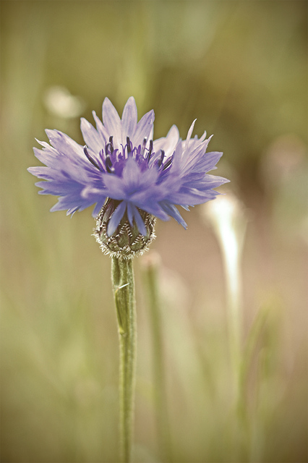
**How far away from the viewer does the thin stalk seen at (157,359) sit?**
17.1 centimeters.

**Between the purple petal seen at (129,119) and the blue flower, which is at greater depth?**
The purple petal.

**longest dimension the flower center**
1.8 centimeters.

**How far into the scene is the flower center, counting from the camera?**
13.4 centimeters.

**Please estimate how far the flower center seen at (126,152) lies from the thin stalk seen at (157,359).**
6.3 centimeters.

